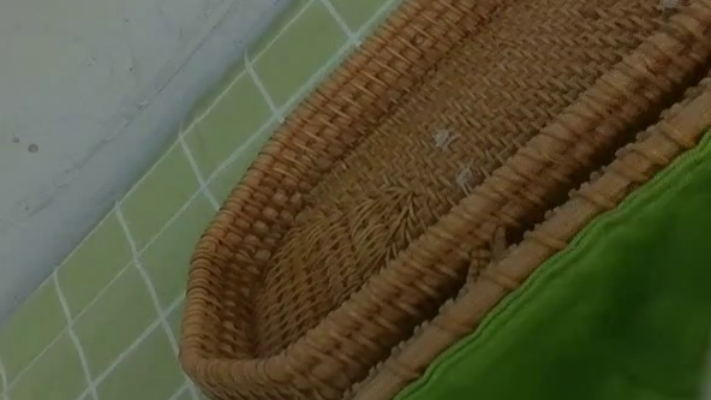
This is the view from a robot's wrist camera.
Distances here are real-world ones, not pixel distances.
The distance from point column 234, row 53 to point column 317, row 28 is forty-seven millimetres.
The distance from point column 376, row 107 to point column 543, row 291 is one hundred seventy-seven millimetres.
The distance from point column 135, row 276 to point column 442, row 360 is two hundred eighty-five millimetres.
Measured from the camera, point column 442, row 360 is two hundred twenty-three millimetres away.
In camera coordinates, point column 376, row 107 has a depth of three hundred eighty-six millimetres.
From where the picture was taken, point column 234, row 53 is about five hundred fourteen millimetres away.
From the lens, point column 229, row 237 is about three hundred seventy-nine millimetres away.
